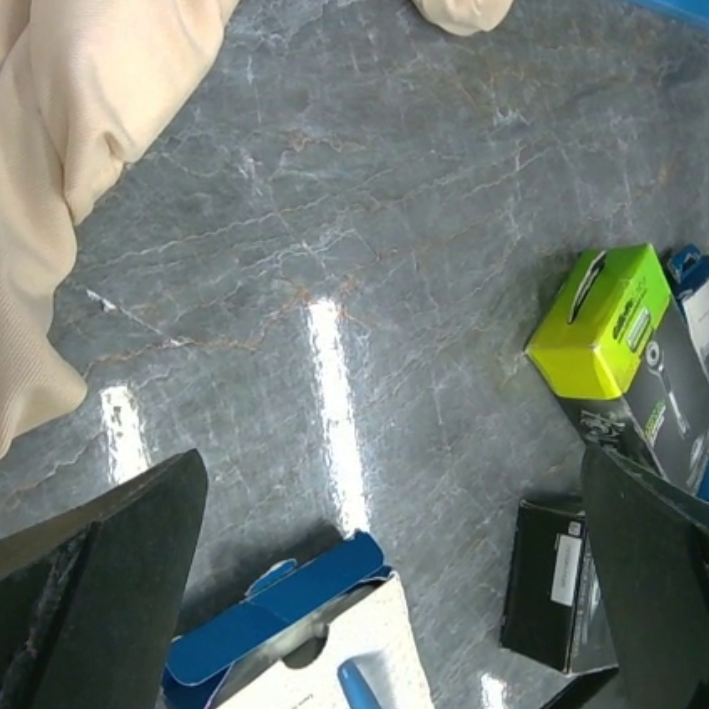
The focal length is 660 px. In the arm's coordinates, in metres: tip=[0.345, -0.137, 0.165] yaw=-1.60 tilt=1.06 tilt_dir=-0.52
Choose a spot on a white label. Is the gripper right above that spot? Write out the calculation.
White label: at (569, 547)
Spot straight below the gripper: (148, 428)
Offset right in the image ≈ 0.243 m
Offset up in the image ≈ -0.083 m
Image right, in the arm's axes = (cos(yaw), sin(yaw)) = (cos(-1.60), sin(-1.60)) = (-0.029, -1.000)
Image up, in the arm's axes = (-sin(yaw), cos(yaw)) = (1.000, -0.029)
Move = offset right · image right + offset up · image up = 0.243 · (-0.029, -1.000) + (-0.083) · (1.000, -0.029) = (-0.090, -0.241) m
Goal = tip + move = (0.345, -0.137) + (-0.090, -0.241) = (0.255, -0.378) m
Length of the move = √((-0.090)² + (-0.241)²) = 0.257 m
Lined up (within 0.02 m)? 0.257 ≥ 0.02, so no
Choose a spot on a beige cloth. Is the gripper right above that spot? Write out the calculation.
Beige cloth: at (9, 94)
Spot straight below the gripper: (148, 428)
Offset right in the image ≈ -0.056 m
Offset up in the image ≈ 0.111 m
Image right, in the arm's axes = (cos(yaw), sin(yaw)) = (cos(-1.60), sin(-1.60)) = (-0.029, -1.000)
Image up, in the arm's axes = (-sin(yaw), cos(yaw)) = (1.000, -0.029)
Move = offset right · image right + offset up · image up = -0.056 · (-0.029, -1.000) + 0.111 · (1.000, -0.029) = (0.113, 0.053) m
Goal = tip + move = (0.345, -0.137) + (0.113, 0.053) = (0.458, -0.084) m
Length of the move = √(0.113² + 0.053²) = 0.125 m
Lined up (within 0.02 m)? 0.125 ≥ 0.02, so no
